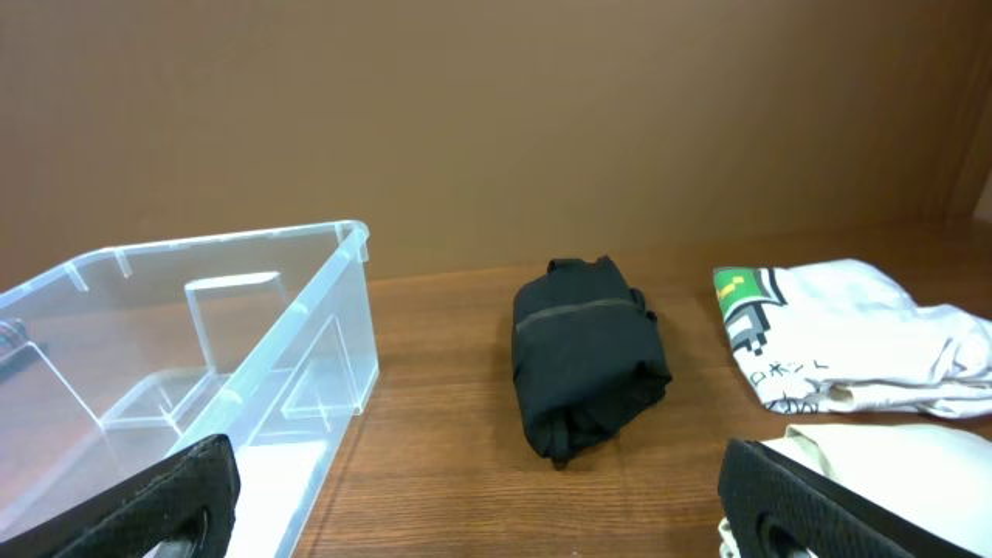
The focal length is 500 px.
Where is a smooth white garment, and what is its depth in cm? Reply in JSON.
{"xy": [915, 465], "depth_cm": 22.5}
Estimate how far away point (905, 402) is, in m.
0.32
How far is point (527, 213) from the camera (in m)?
0.61
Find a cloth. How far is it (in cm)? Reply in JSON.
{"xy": [591, 369], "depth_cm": 32.1}
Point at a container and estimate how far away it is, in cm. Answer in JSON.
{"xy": [202, 338], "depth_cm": 46.8}
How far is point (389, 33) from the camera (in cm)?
51.5
